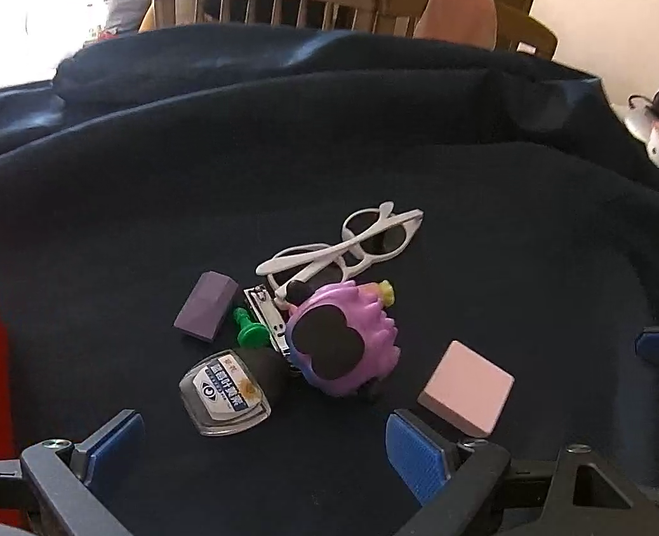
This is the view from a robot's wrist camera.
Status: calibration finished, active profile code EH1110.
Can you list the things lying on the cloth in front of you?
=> I see white sunglasses, a purple block, a green pin-shaped piece, a nail clipper, a small labelled container, a purple toy figure and a pink block.
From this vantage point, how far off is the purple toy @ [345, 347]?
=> approx. 20.3 cm
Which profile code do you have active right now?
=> The active profile code is EH1110.
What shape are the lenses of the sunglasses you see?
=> Round
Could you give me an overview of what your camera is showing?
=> A group of small objects, including toys, blocks and sunglasses, sits on a dark cloth. Gripper fingers with blue pads reach in from the bottom of the view, and wooden chair backs are visible behind the cloth.
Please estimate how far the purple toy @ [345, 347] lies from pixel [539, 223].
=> approx. 24.1 cm
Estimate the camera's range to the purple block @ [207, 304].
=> approx. 24.0 cm
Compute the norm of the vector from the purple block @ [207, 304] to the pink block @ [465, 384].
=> approx. 14.1 cm
